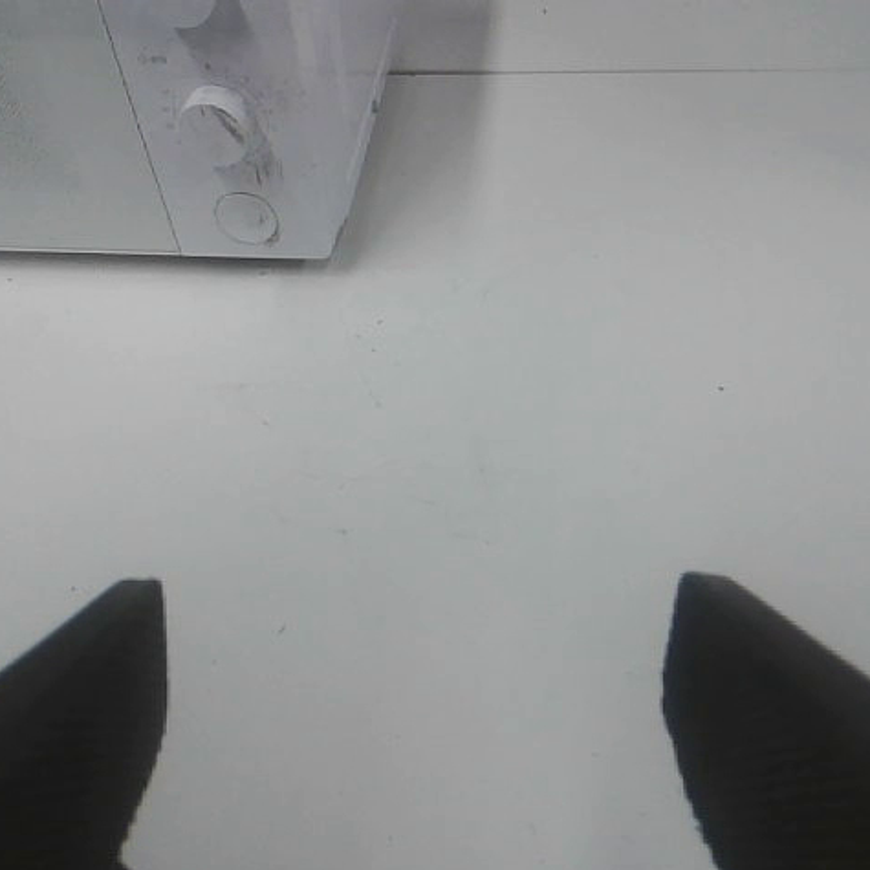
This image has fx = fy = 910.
Centering the tool tip on the round button @ [246, 218] calls for a sideways translation of 8.7 centimeters to the left.
The distance between the camera and the round button @ [246, 218] comes out to 52.3 centimeters.
